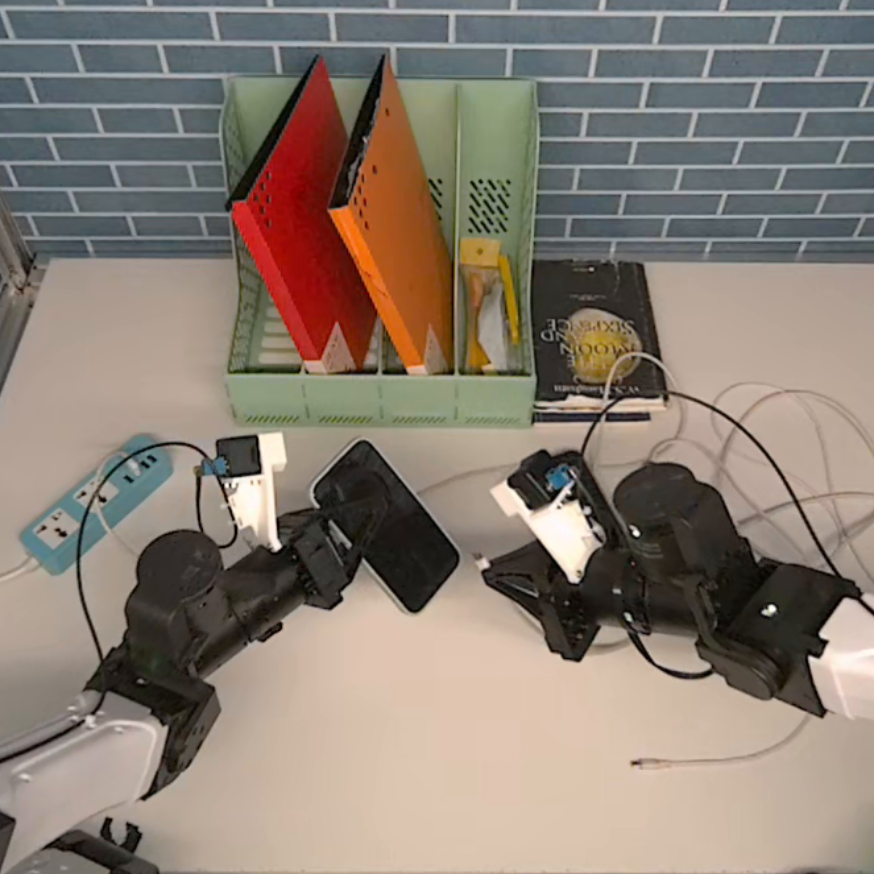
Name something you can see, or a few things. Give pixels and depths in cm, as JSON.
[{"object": "orange folder", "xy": [381, 207], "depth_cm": 89.2}, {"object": "red folder", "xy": [281, 203], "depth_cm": 88.5}, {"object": "yellow small booklet", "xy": [492, 294], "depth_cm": 114.8}]
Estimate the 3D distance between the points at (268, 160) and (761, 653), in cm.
58.4
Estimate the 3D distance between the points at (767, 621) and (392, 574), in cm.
31.7
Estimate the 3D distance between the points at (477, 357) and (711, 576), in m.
0.52
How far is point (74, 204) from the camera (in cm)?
121.1
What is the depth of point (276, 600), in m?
0.73
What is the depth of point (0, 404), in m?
1.10
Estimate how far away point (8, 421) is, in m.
1.08
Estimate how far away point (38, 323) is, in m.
1.18
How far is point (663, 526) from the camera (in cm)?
62.2
